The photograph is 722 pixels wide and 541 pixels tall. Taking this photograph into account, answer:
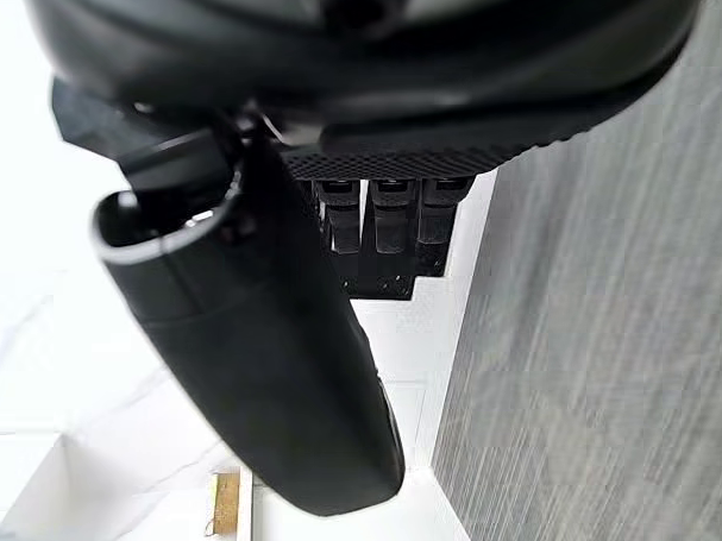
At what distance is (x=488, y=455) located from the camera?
111.5 cm

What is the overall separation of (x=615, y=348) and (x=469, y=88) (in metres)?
0.90

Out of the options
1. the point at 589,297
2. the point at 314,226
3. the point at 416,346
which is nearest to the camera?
the point at 314,226

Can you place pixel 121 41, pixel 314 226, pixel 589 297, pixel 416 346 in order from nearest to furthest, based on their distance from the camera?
pixel 121 41, pixel 314 226, pixel 589 297, pixel 416 346

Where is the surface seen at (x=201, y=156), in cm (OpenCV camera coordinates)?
(-2.3, -1.6, 5.2)

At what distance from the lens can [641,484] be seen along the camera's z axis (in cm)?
68.1

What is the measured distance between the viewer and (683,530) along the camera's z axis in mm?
600

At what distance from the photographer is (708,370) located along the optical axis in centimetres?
59.7

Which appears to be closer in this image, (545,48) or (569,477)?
(545,48)

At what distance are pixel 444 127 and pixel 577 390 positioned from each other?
3.195ft

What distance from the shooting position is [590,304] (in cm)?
81.6

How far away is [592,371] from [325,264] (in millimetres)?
940

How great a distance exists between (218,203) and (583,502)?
1.06 metres

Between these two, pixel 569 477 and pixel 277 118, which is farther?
pixel 569 477

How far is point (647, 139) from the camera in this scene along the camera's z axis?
729 millimetres

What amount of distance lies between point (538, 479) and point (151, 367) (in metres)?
1.49

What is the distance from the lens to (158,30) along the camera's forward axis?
40 mm

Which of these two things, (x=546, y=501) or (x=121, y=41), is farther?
(x=546, y=501)

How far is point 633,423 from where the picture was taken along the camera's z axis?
708mm

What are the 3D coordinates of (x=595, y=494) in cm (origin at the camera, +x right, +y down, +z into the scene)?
(51.9, 49.6, 76.8)

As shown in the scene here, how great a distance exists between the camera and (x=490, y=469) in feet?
3.60

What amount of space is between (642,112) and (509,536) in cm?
113.5

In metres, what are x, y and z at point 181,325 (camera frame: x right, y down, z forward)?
(-0.026, 0.008, 0.052)
